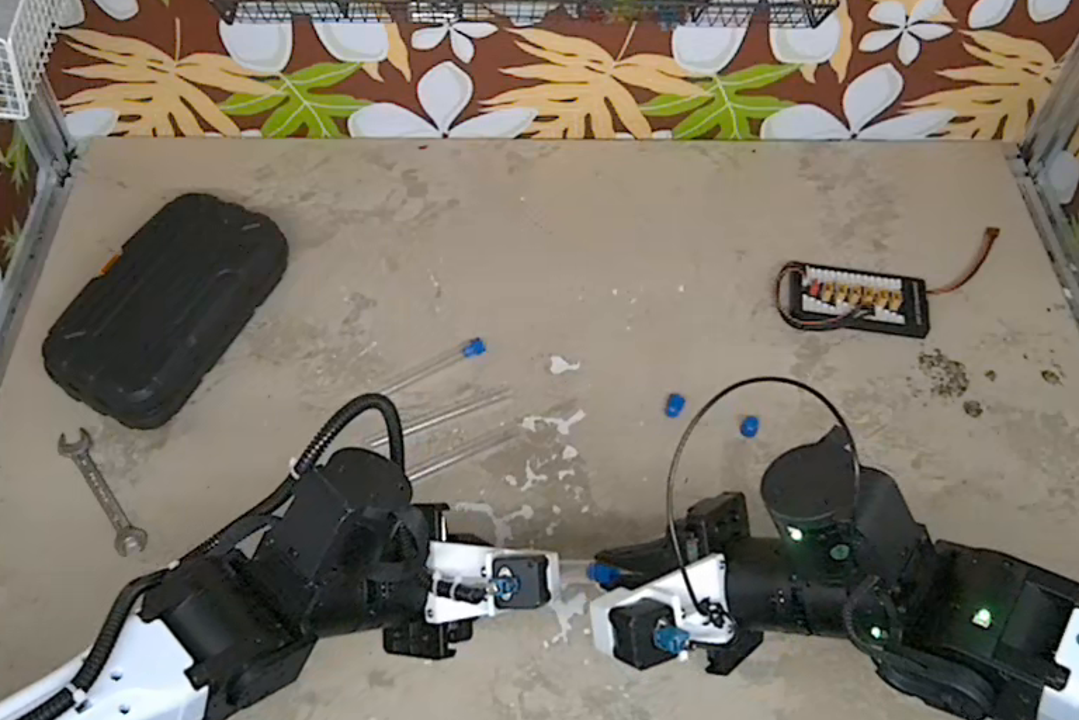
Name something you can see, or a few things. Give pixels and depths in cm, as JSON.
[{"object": "metal wrench", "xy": [129, 540], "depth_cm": 92.0}, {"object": "black tool case", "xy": [167, 310], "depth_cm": 100.5}]
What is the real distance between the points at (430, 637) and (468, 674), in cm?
19.1
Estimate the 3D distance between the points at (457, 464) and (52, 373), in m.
0.399
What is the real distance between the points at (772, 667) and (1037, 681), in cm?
37.1
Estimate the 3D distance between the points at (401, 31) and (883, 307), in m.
0.596
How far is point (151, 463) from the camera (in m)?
0.977
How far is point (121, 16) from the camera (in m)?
1.124
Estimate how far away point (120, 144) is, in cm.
125.0
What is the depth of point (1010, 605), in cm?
54.5
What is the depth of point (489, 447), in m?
0.980
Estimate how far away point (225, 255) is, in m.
1.052
